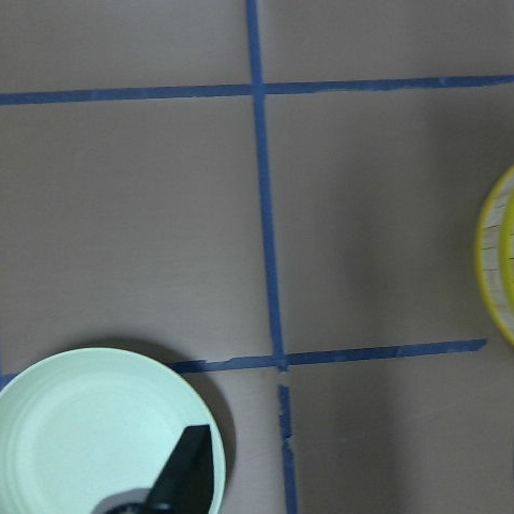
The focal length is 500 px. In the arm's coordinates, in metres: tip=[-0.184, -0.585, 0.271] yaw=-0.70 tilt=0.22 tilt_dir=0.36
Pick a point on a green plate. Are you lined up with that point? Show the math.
Green plate: at (79, 434)
Spot straight below the gripper: (304, 350)
Error right in the image ≈ -0.192 m
Error up in the image ≈ -0.066 m
Image right, in the arm's axes = (cos(yaw), sin(yaw)) = (cos(-0.70), sin(-0.70)) = (0.765, -0.644)
Image up, in the arm's axes = (-sin(yaw), cos(yaw)) = (0.644, 0.765)
Move = error right × image right + error up × image up = -0.192 × (0.765, -0.644) + (-0.066) × (0.644, 0.765) = (-0.189, 0.073) m
Goal = tip + move = (-0.184, -0.585) + (-0.189, 0.073) = (-0.373, -0.512) m
Length of the move = √((-0.189)² + 0.073²) = 0.203 m
Lined up (within 0.02 m)? 0.203 ≥ 0.02, so no
